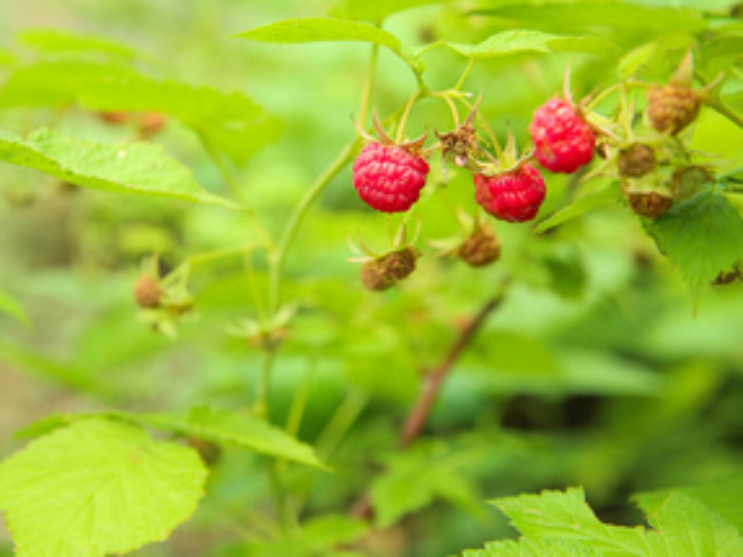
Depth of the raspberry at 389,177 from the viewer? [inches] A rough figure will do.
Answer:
13 inches
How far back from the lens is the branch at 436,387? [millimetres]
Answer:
501 millimetres
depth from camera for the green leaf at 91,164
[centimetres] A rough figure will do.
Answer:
35 centimetres
